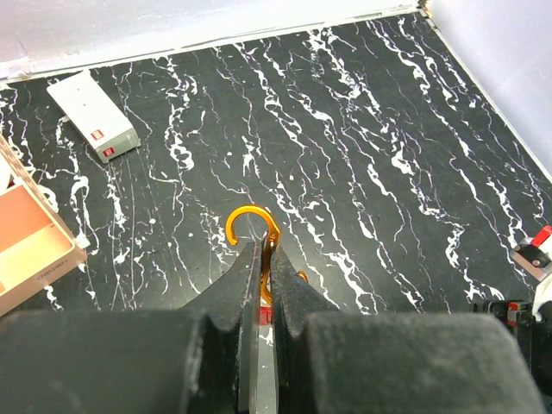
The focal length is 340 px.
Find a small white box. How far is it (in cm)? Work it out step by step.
Location: (97, 116)
Edge pixels: (67, 78), (124, 152)
Span in pixels = √((124 - 67)² + (152 - 78)²) = 93 px
True span ≈ 12.0 cm
Distance = focal length · true span / span in pixels = 340 · 12.0 / 93 = 43.9 cm
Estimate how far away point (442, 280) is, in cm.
43.8
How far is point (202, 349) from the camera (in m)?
0.038
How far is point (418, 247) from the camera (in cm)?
45.2
